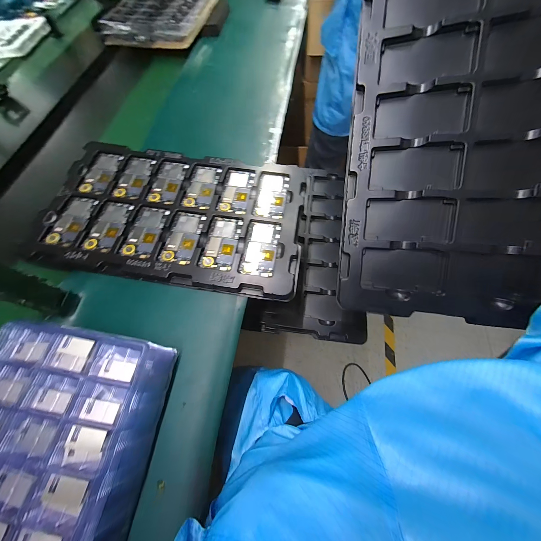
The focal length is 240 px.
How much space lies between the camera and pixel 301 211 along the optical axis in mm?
536

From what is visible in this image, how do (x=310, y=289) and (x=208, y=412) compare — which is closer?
(x=208, y=412)

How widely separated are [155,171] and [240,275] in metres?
0.354

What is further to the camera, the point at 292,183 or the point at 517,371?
the point at 292,183

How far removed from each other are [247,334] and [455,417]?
2.608ft

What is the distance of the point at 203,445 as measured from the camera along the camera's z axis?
0.352 meters

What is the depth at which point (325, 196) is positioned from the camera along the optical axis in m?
0.791

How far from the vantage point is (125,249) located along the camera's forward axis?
485 mm

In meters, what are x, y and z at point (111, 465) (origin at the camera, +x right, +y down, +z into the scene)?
(-0.183, 0.224, 0.272)

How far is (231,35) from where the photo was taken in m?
0.936

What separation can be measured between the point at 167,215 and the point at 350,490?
0.535 m

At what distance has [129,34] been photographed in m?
0.814

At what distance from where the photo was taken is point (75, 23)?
94.2cm

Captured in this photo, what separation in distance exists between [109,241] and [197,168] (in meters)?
0.261

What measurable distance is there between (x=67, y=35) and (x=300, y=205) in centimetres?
124.0

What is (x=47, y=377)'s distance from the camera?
308 mm

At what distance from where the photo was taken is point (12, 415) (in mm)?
288

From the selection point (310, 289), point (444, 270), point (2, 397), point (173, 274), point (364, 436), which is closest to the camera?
point (364, 436)

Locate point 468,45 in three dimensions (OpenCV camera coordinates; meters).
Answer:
(0.298, -0.339, 0.357)

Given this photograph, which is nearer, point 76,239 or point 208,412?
point 208,412

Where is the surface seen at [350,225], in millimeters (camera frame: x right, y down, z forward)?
(140, -79, 415)

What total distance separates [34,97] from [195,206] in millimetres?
792

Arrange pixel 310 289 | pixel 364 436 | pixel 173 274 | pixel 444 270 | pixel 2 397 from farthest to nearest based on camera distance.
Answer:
pixel 310 289 → pixel 173 274 → pixel 444 270 → pixel 2 397 → pixel 364 436
